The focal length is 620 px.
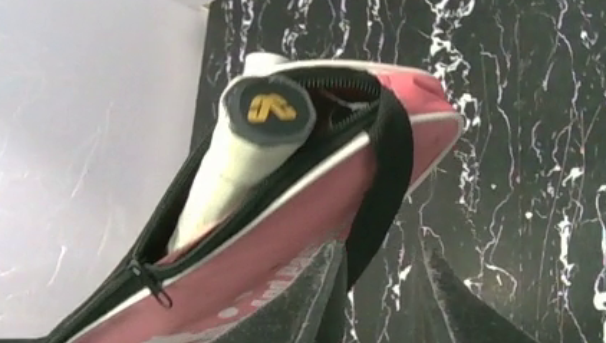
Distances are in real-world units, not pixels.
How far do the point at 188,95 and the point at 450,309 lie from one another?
101.0cm

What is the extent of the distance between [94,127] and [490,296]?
681 millimetres

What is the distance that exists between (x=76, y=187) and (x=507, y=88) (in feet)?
2.150

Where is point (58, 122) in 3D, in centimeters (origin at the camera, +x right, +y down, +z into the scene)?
(-35.3, -7.1, 95.9)

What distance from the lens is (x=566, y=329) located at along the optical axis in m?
0.489

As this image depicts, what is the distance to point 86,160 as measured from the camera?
97.9 centimetres

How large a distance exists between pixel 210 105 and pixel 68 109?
0.674 feet

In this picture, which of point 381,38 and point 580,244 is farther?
point 381,38

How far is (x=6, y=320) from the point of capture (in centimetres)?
87.5

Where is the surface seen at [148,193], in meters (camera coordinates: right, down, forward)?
(-0.243, 0.035, 1.037)

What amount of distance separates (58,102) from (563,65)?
0.724m

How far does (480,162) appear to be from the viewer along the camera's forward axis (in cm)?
59.4

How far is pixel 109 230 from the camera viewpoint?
3.233ft

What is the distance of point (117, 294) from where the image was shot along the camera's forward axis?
297mm

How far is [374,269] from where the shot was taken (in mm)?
667

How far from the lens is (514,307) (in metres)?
0.528

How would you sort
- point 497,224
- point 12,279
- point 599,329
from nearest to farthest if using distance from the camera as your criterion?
point 599,329
point 497,224
point 12,279

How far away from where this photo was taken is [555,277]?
0.507m

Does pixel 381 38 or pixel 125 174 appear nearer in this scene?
pixel 381 38

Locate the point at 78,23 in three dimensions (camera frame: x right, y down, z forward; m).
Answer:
(-0.339, -0.226, 1.000)

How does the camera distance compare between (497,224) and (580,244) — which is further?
(497,224)

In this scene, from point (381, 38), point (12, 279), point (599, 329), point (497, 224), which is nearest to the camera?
point (599, 329)

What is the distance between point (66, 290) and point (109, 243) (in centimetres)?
9.1
